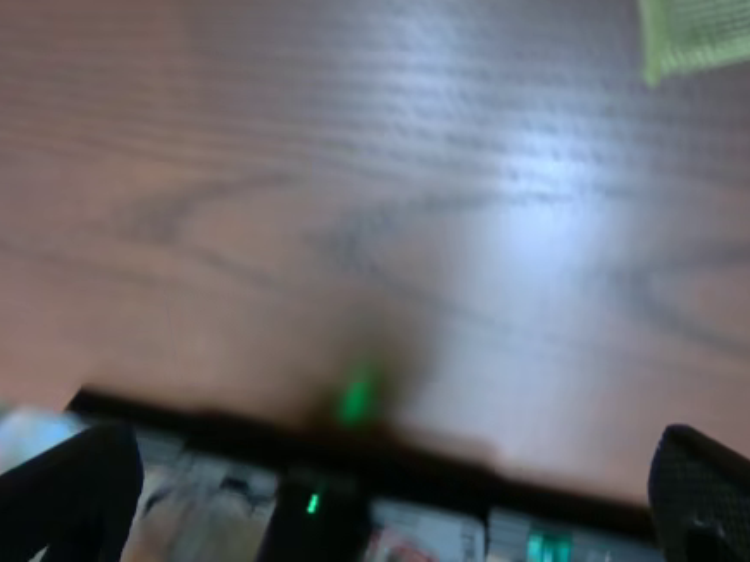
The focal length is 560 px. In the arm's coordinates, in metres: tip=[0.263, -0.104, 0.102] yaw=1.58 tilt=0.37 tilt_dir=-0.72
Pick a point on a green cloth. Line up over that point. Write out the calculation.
Green cloth: pixel (747, 0)
Spot straight below the gripper: (478, 126)
Offset right in the image ≈ 0.060 m
Offset up in the image ≈ 0.045 m
Image right, in the arm's axes = (cos(yaw), sin(yaw)) = (cos(1.58), sin(1.58)) = (-0.009, 1.000)
Image up, in the arm's axes = (-sin(yaw), cos(yaw)) = (-1.000, -0.009)
Move = offset right × image right + offset up × image up = 0.060 × (-0.009, 1.000) + 0.045 × (-1.000, -0.009) = (-0.046, 0.060) m
Goal = tip + move = (0.263, -0.104) + (-0.046, 0.060) = (0.217, -0.044) m
Length of the move = √((-0.046)² + 0.060²) = 0.076 m
Already lined up (within 0.02 m)? 0.076 ≥ 0.02, so no
